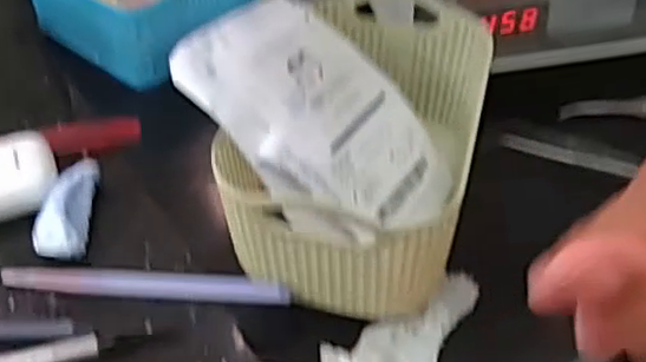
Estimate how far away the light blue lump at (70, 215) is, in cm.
39.5
